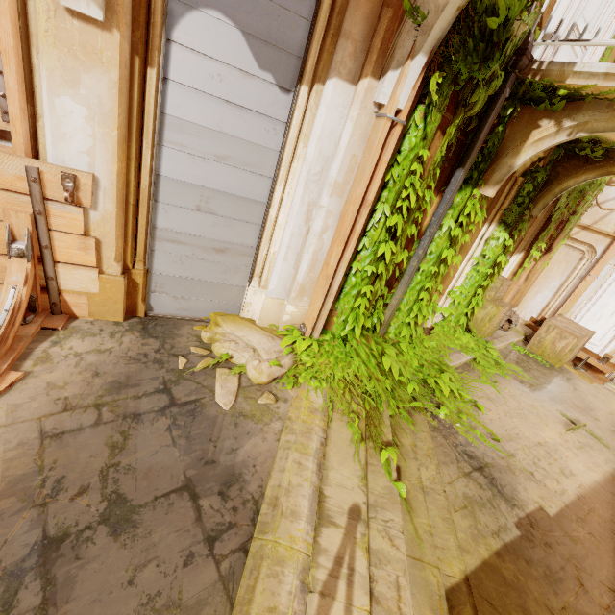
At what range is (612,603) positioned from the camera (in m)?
3.09

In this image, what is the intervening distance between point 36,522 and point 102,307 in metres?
2.15

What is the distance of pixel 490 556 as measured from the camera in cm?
312

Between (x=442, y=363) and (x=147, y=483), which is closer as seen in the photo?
(x=147, y=483)

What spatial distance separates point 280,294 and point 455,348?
185 inches

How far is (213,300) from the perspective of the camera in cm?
403

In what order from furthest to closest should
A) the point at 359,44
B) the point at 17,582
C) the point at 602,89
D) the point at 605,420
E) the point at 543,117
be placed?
the point at 605,420
the point at 543,117
the point at 602,89
the point at 359,44
the point at 17,582

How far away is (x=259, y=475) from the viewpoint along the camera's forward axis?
254 centimetres

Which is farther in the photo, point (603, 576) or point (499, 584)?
point (603, 576)

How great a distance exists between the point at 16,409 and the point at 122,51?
9.67ft

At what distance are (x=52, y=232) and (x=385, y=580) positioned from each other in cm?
415

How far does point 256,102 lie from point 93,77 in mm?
1342

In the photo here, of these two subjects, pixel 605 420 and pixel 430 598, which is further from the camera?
pixel 605 420

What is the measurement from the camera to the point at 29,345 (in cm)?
293

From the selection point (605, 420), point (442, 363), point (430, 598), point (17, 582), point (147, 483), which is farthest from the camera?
point (605, 420)

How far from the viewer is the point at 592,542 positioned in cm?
365

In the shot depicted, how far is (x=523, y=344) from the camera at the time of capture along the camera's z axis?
28.7 feet

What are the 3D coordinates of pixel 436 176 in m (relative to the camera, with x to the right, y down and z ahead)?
(1.66, -1.69, 3.96)

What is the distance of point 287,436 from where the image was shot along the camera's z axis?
291 cm

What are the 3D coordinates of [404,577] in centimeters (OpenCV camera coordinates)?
(74, 207, 237)

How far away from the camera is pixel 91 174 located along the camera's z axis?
2.78 m

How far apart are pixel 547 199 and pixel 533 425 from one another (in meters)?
4.20

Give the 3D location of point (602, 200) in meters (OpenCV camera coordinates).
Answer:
(10.21, -3.72, 10.66)
